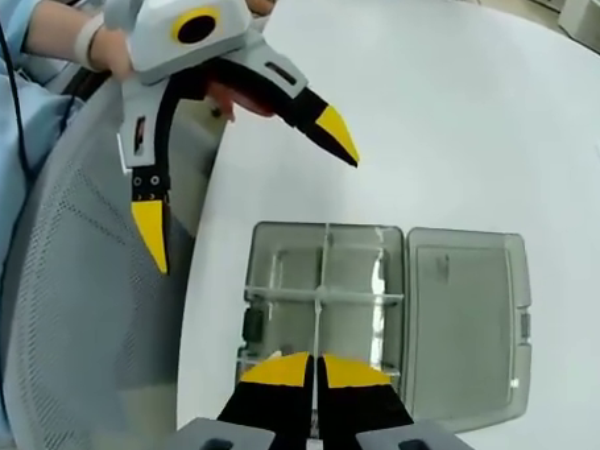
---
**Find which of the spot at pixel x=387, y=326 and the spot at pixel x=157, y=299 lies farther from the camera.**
Out of the spot at pixel x=387, y=326 and the spot at pixel x=157, y=299, the one further from the camera is the spot at pixel x=157, y=299.

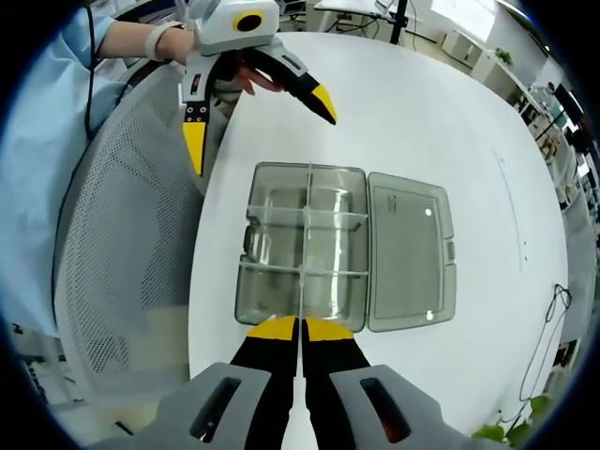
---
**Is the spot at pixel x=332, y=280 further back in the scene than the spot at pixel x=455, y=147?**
no

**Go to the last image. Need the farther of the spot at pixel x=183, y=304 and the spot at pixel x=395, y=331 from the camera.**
Of the spot at pixel x=183, y=304 and the spot at pixel x=395, y=331, the camera is farther from the spot at pixel x=183, y=304.

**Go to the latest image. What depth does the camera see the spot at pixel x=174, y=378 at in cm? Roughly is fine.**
The spot at pixel x=174, y=378 sits 17 cm from the camera.

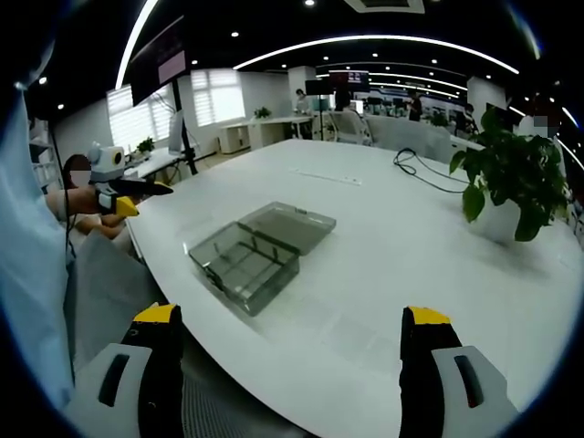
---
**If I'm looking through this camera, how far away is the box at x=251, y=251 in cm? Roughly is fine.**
The range from the camera to the box at x=251, y=251 is 36 cm.

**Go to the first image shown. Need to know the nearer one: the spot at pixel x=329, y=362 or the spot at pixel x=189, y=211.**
Between the spot at pixel x=329, y=362 and the spot at pixel x=189, y=211, the one closer to the camera is the spot at pixel x=329, y=362.

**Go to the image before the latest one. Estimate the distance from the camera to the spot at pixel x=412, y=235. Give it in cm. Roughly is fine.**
The spot at pixel x=412, y=235 sits 19 cm from the camera.

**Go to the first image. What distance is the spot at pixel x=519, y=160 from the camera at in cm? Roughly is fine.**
The depth of the spot at pixel x=519, y=160 is 25 cm.

